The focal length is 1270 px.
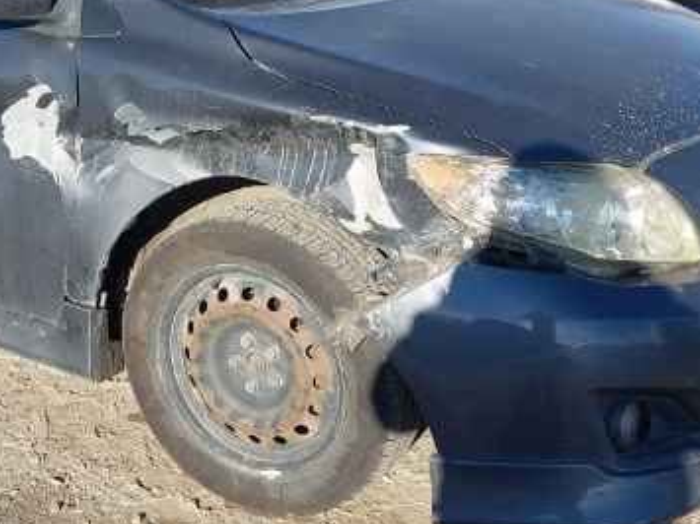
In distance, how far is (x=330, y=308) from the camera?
9.44 ft

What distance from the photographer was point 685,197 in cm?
291

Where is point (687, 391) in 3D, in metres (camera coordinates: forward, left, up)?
(2.84, -0.69, -0.26)

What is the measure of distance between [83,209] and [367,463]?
91 centimetres

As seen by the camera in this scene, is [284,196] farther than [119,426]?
No

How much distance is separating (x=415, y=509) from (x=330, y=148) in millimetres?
985

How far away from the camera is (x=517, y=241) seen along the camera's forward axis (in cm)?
278

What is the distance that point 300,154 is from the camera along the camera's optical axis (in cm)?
289

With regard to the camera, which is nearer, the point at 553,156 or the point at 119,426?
the point at 553,156

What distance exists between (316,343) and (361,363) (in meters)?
0.14

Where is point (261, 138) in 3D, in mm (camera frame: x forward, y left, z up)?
(2917, 202, 282)

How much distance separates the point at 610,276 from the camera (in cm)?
279

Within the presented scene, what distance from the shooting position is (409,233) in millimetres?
2814

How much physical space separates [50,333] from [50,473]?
37 centimetres

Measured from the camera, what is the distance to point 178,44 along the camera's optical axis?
302 cm

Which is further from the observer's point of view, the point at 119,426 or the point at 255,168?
the point at 119,426

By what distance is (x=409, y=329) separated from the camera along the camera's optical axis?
9.22 feet

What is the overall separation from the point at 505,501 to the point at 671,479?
34 centimetres

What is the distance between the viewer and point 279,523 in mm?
3188

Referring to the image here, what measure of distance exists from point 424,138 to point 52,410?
4.91 ft

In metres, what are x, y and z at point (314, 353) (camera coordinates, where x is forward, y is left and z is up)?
(2.98, 0.08, -0.21)
